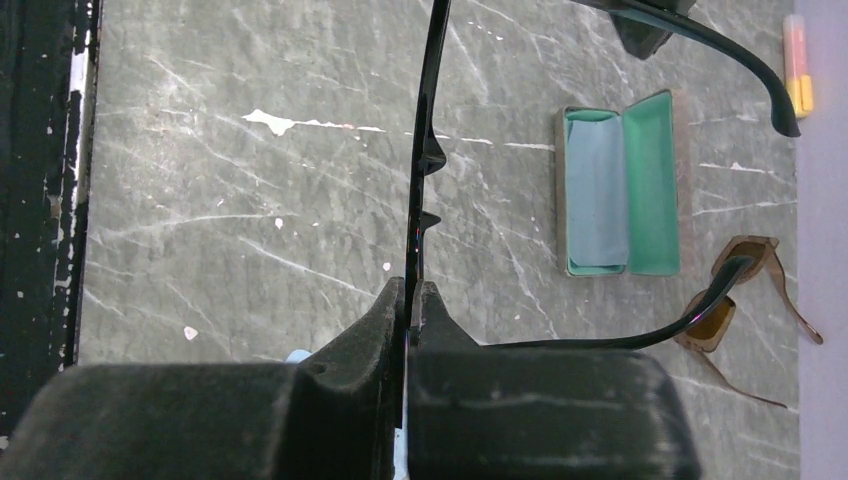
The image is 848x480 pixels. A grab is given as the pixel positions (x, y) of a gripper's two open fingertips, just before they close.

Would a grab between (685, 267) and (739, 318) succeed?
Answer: Yes

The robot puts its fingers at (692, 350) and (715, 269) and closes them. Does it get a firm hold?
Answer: No

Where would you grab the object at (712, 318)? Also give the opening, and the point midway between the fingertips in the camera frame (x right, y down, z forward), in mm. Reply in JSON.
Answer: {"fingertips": [[677, 312], [736, 295]], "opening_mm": 76, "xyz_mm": [274, 66, 428]}

